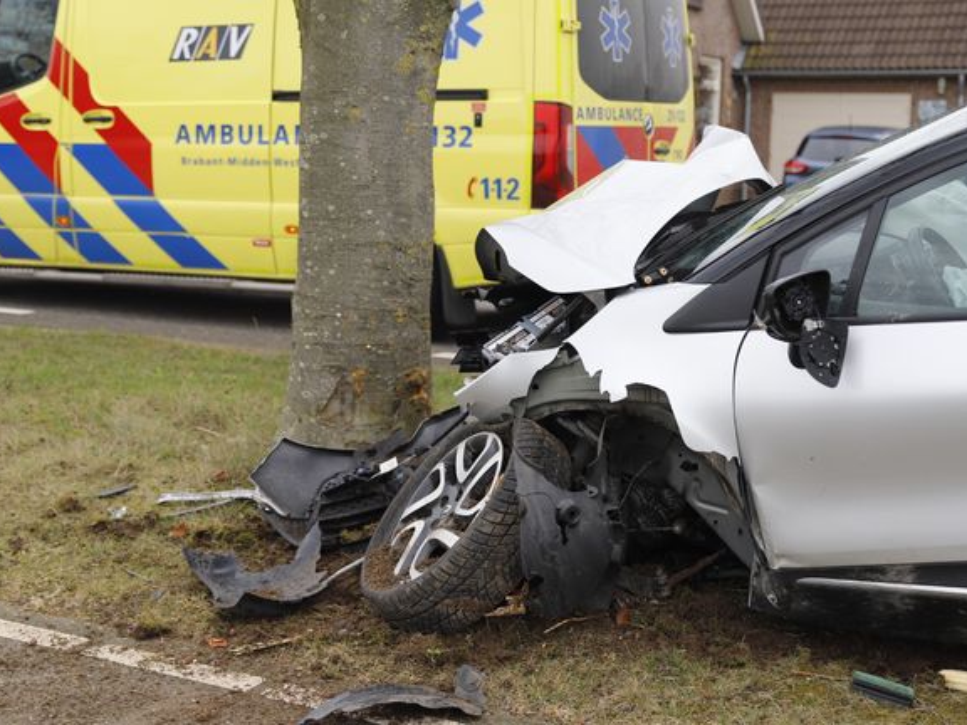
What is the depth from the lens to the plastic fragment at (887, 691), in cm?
374.4
